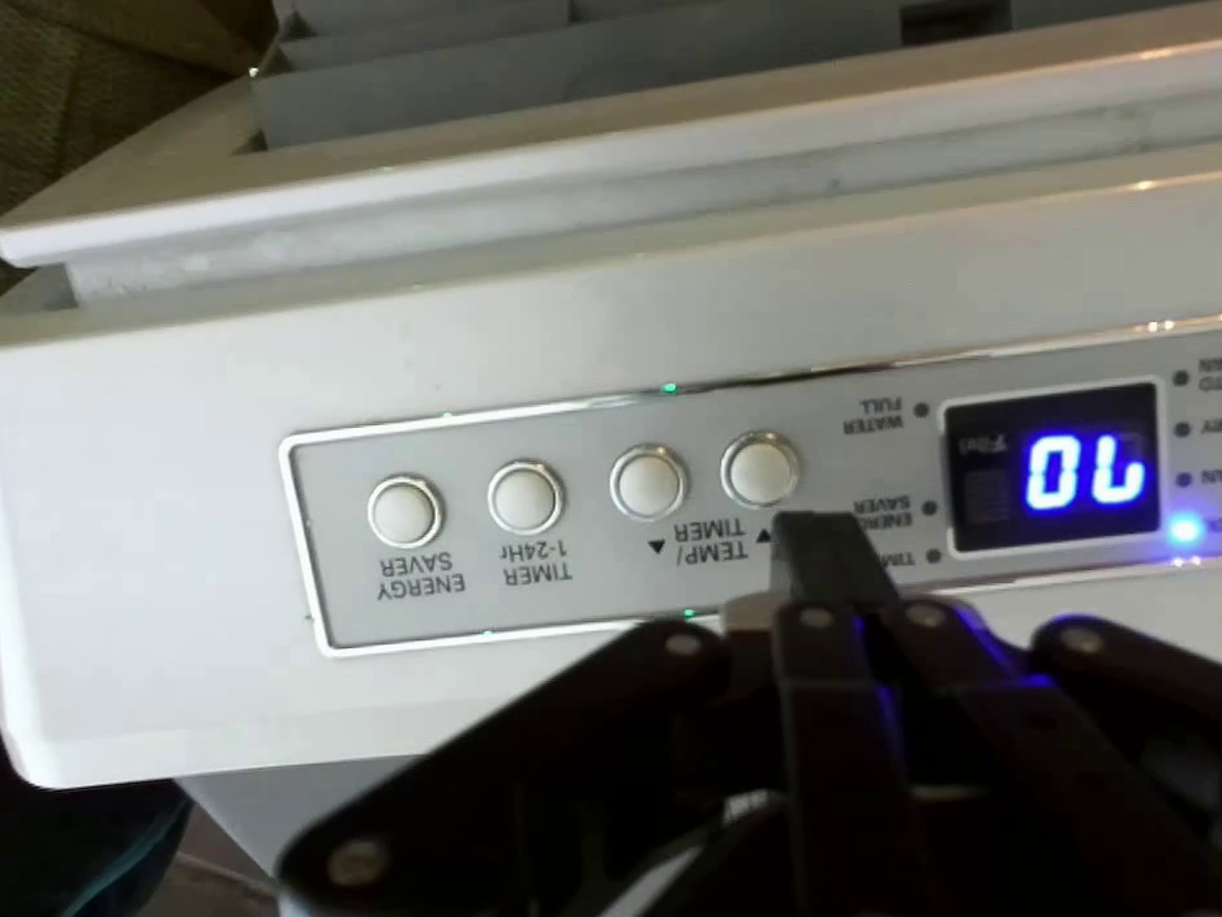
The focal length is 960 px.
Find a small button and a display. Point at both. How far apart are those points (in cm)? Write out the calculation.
Small button: at (524, 491), depth: about 19.7 cm
Display: at (1053, 455), depth: about 18.8 cm
Gap in the image plane: about 10.5 cm
Depth gap = 19.7 - 18.8 = 0.9 cm
Distance = sqrt(gap in the image plane^2 + depth gap^2) = sqrt(10.5^2 + 0.9^2) = 10.5 cm
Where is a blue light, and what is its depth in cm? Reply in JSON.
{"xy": [1186, 527], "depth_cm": 19.0}
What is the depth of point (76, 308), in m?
0.212
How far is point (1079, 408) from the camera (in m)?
0.186
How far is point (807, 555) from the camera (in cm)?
14.8
